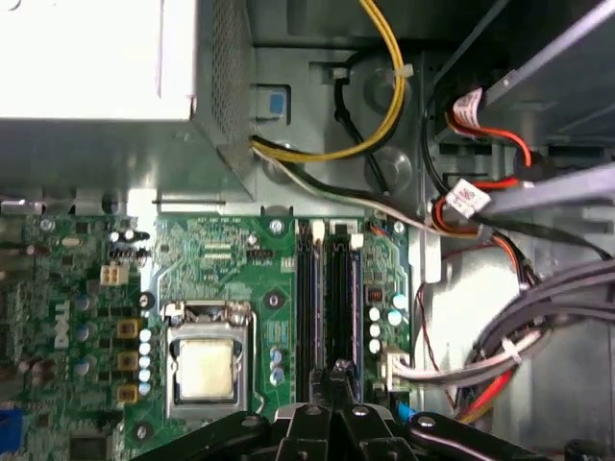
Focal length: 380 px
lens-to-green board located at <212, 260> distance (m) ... 0.223
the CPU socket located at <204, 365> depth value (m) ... 0.215
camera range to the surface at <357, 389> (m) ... 0.212
